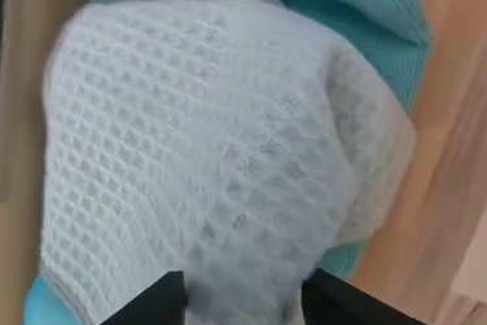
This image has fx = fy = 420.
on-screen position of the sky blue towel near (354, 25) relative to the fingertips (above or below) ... above
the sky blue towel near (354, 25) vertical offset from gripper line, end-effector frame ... up by 7.0 centimeters
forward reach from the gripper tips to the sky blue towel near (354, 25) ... 8.2 centimeters
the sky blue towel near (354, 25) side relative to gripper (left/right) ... right
